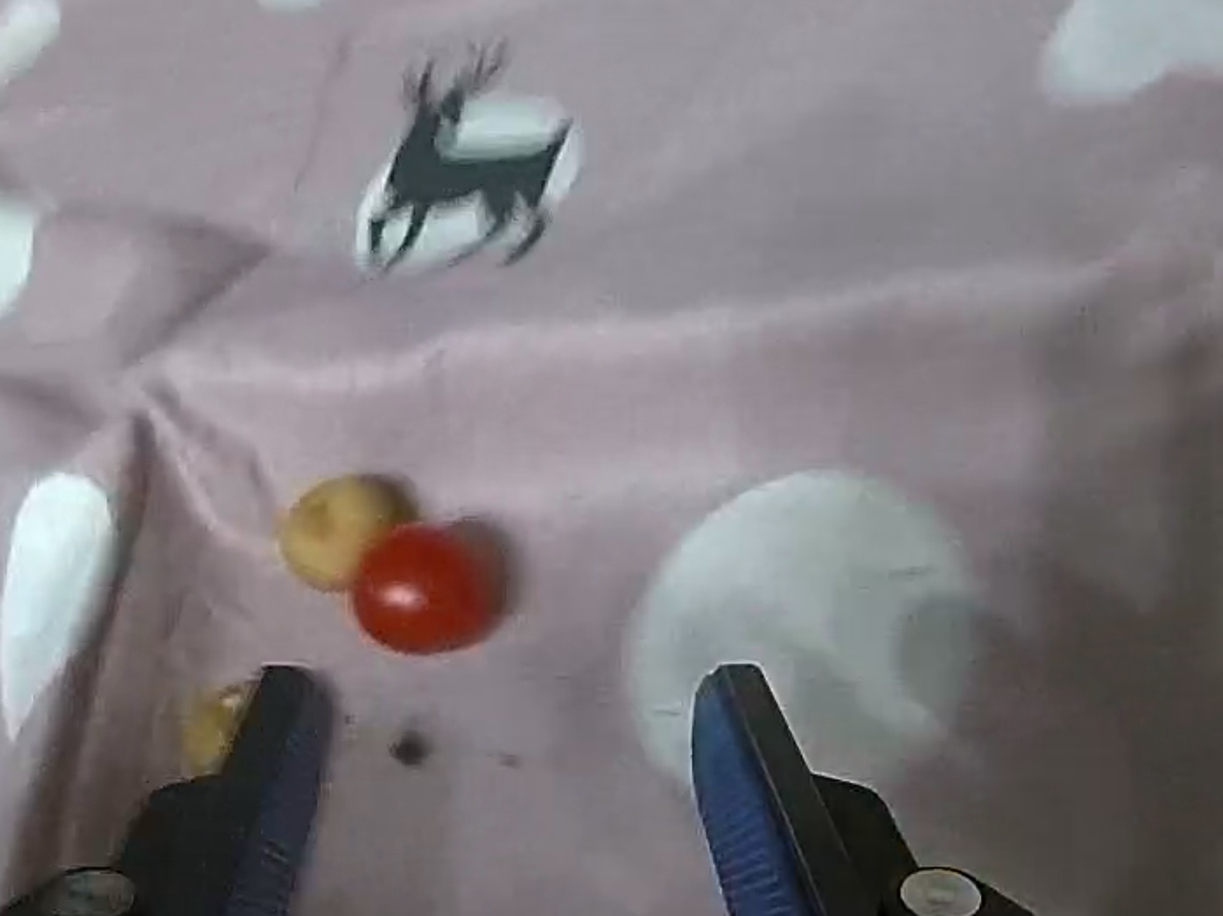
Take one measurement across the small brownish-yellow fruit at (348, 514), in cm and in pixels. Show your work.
True size ~ 2.9 cm
Endpoints: (293, 573), (382, 479)
Size in pixels = sqrt((382 - 293)**2 + (573 - 479)**2) = 129 px
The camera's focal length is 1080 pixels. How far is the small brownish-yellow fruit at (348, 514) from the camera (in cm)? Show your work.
Distance from the camera = focal length * true size / size in pixels = 1080 * 2.9 / 129 = 24.3 cm
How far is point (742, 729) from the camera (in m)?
0.101
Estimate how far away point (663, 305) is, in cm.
21.4
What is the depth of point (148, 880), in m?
0.079
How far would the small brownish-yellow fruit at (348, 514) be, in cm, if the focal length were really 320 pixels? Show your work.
Distance from the camera = focal length * true size / size in pixels = 320 * 2.9 / 129 = 7.2 cm
